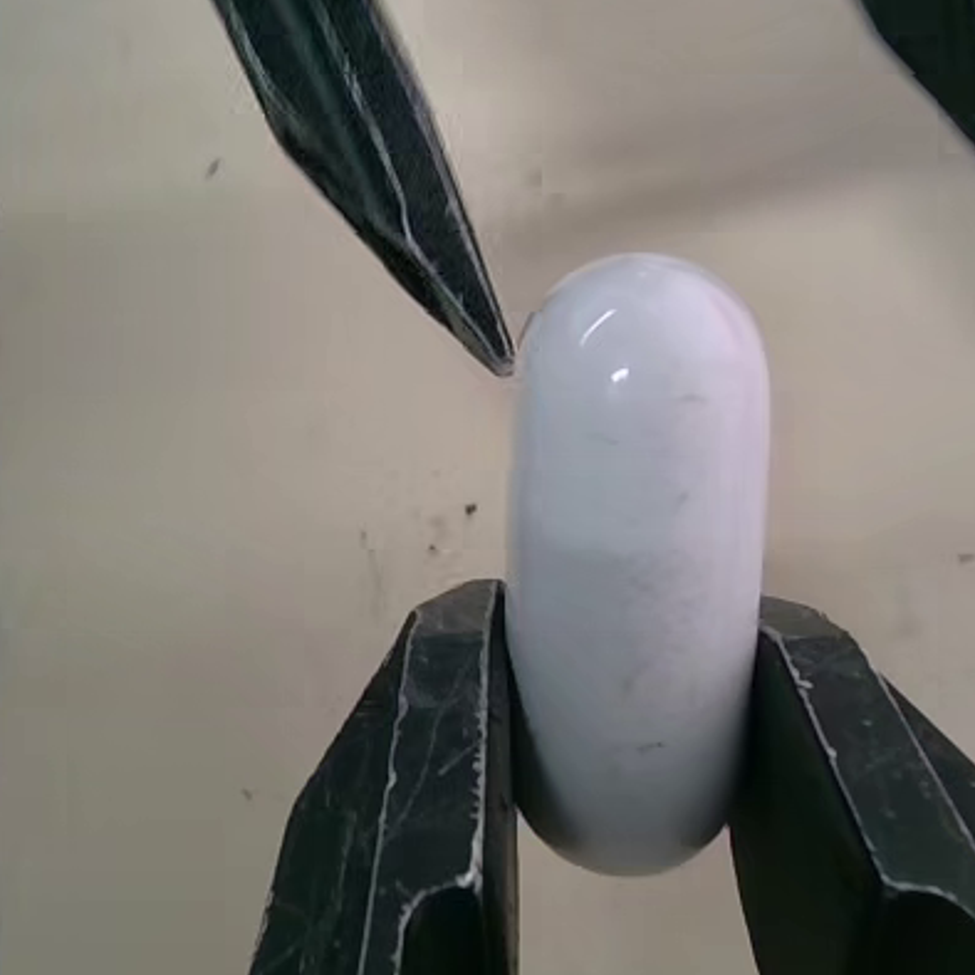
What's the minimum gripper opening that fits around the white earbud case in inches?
~0.8 inches
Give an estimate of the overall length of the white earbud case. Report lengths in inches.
~1.9 inches
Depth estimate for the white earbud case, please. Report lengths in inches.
~2.8 inches
